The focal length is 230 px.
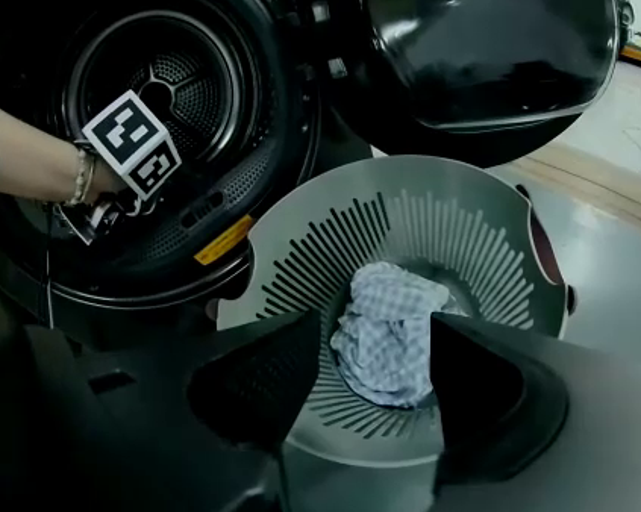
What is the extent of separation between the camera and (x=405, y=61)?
0.163 m

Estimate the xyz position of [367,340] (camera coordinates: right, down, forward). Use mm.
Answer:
(77, 149, 394)

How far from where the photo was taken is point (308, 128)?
1.006 ft

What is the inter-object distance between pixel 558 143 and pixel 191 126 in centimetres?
154.5

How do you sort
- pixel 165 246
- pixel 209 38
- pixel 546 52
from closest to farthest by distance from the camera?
pixel 546 52 < pixel 165 246 < pixel 209 38

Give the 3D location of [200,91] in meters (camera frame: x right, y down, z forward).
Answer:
(-0.375, -0.445, 0.541)

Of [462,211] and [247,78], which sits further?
[247,78]

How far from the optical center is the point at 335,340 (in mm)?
437

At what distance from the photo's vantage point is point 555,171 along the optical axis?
536mm

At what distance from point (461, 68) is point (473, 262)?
290 mm

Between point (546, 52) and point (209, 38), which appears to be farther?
point (209, 38)

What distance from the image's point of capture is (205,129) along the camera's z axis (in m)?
0.614

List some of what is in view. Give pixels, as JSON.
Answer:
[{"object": "bracelet", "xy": [79, 177]}]

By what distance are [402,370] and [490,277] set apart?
0.662ft

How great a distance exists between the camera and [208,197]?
0.337 m

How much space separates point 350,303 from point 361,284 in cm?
4.3

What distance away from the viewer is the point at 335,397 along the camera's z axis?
0.375 metres

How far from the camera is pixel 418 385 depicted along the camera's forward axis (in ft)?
1.072
